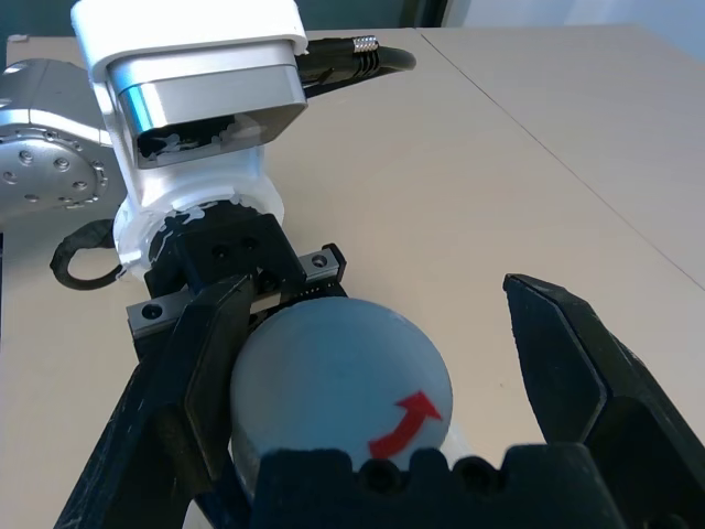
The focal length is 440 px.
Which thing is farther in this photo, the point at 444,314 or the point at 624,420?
the point at 444,314

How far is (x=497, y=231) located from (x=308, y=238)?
202 mm

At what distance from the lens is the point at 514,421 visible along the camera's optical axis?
31.6cm

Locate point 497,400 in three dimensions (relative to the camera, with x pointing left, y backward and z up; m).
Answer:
(-0.115, -0.326, -0.104)

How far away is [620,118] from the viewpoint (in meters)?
0.695

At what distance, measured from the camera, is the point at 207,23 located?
11.8cm

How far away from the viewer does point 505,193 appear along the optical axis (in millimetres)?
509

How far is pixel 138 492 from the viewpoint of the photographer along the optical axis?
67 mm

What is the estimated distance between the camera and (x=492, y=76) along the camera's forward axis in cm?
74.1

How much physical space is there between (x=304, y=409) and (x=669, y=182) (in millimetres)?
676

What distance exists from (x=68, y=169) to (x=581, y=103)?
77.3 centimetres

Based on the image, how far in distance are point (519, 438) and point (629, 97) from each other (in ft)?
2.380

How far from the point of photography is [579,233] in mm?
478

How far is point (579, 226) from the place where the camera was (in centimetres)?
48.6

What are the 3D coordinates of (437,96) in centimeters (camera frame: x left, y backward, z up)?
(-14.2, -66.0, 25.5)

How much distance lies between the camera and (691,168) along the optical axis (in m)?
0.613

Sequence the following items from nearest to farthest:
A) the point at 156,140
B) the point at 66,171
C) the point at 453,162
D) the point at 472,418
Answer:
the point at 156,140, the point at 66,171, the point at 472,418, the point at 453,162

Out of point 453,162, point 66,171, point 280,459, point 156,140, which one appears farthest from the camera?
point 453,162

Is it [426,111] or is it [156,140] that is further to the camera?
[426,111]

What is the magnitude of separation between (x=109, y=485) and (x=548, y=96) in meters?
0.814

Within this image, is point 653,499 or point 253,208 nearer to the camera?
point 653,499

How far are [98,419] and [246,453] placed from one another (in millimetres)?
245

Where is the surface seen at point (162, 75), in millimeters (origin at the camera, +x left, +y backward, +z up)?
(50, -118, 51)
